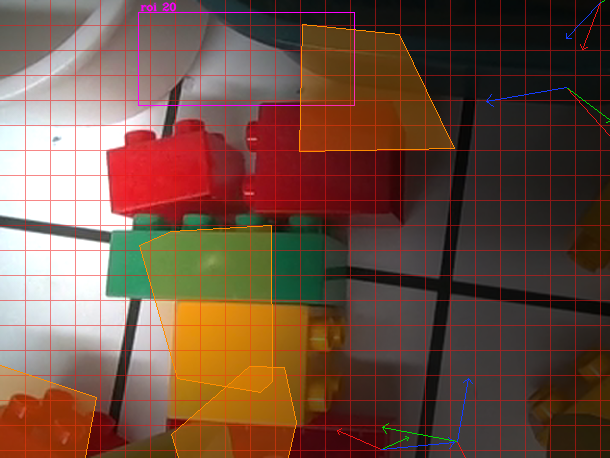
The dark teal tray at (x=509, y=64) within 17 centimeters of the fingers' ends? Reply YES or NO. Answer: YES
